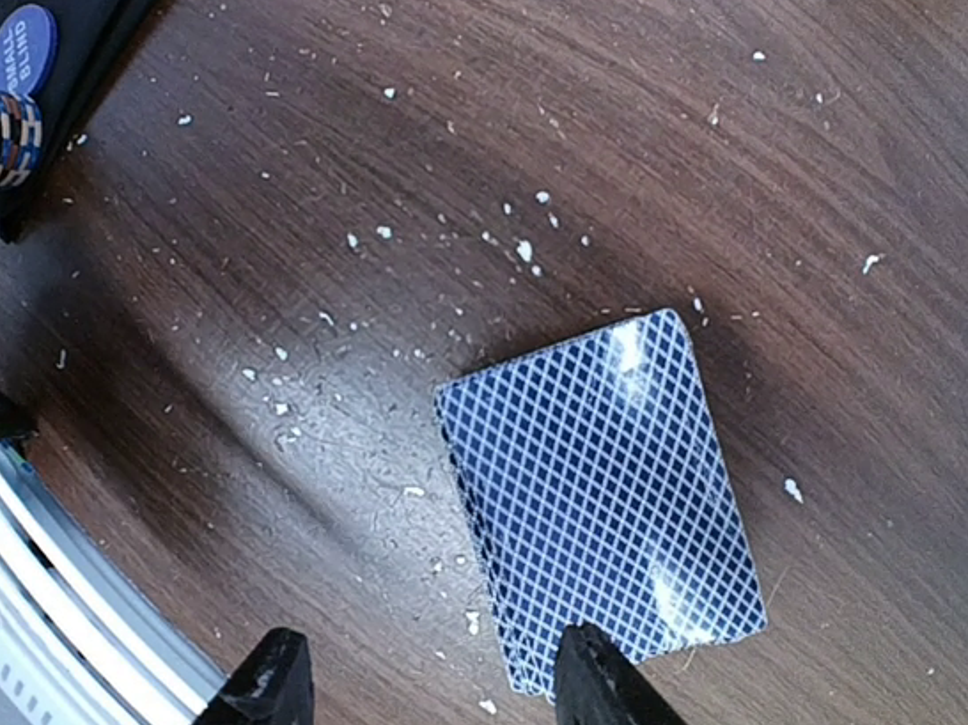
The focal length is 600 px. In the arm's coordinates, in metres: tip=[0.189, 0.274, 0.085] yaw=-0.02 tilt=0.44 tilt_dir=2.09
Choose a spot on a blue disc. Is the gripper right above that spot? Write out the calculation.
Blue disc: pixel (22, 46)
Going straight down, the gripper lands at: (475, 557)
Gap right in the picture ≈ -0.188 m
Gap up in the picture ≈ 0.175 m
Picture right, in the arm's axes = (cos(yaw), sin(yaw)) = (cos(-0.02), sin(-0.02)) = (1.000, -0.020)
Picture up, in the arm's axes = (-sin(yaw), cos(yaw)) = (0.020, 1.000)
Move = gap right × picture right + gap up × picture up = -0.188 × (1.000, -0.020) + 0.175 × (0.020, 1.000) = (-0.184, 0.179) m
New position = tip + move = (0.189, 0.274) + (-0.184, 0.179) = (0.005, 0.453) m
Length of the move = √((-0.184)² + 0.179²) = 0.257 m
Lined up (within 0.02 m)? 0.257 ≥ 0.02, so no
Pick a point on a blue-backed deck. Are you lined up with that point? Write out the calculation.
Blue-backed deck: pixel (601, 500)
Going straight down, the gripper lands at: (475, 557)
Gap right in the picture ≈ 0.030 m
Gap up in the picture ≈ 0.015 m
Picture right, in the arm's axes = (cos(yaw), sin(yaw)) = (cos(-0.02), sin(-0.02)) = (1.000, -0.020)
Picture up, in the arm's axes = (-sin(yaw), cos(yaw)) = (0.020, 1.000)
Move = gap right × picture right + gap up × picture up = 0.030 × (1.000, -0.020) + 0.015 × (0.020, 1.000) = (0.030, 0.014) m
New position = tip + move = (0.189, 0.274) + (0.030, 0.014) = (0.219, 0.288) m
Length of the move = √(0.030² + 0.014²) = 0.033 m
Lined up (within 0.02 m)? 0.033 ≥ 0.02, so no
